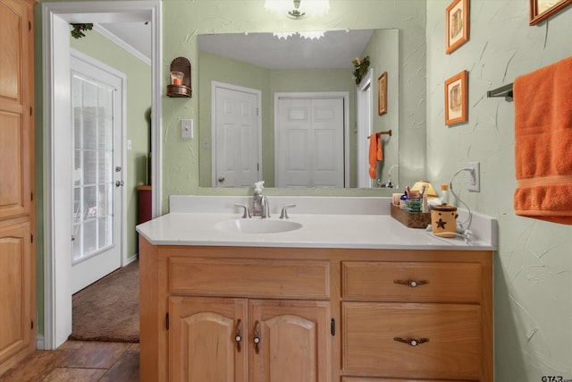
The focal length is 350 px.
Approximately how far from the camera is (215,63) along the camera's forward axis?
2.01 metres

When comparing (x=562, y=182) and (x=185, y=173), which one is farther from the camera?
(x=185, y=173)

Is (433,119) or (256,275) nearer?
(256,275)

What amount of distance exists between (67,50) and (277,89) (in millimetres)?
1325

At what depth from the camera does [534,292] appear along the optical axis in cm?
106

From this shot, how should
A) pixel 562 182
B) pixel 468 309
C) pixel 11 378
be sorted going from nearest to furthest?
1. pixel 562 182
2. pixel 468 309
3. pixel 11 378

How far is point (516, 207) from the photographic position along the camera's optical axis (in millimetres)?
917

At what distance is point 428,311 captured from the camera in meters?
1.29

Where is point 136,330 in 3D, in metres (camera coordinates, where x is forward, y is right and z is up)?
(2.29, -0.99, -0.92)

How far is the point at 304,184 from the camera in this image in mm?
2018

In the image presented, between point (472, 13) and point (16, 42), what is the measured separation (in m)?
2.28

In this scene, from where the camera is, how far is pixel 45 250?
6.75 feet

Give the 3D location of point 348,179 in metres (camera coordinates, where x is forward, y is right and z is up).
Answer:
(1.99, 0.35, 0.07)

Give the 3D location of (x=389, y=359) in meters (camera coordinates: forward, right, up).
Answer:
(1.30, 0.39, -0.63)

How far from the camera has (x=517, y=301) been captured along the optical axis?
115 centimetres

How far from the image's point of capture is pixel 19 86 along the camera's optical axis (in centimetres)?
192

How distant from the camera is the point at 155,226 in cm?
163

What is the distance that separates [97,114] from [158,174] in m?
1.80

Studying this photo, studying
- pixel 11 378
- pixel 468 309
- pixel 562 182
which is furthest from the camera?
pixel 11 378

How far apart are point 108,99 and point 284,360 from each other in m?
3.20

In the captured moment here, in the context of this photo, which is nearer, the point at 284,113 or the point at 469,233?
the point at 469,233

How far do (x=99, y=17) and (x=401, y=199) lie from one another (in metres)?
2.00

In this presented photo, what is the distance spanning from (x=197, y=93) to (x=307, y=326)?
1.41 metres
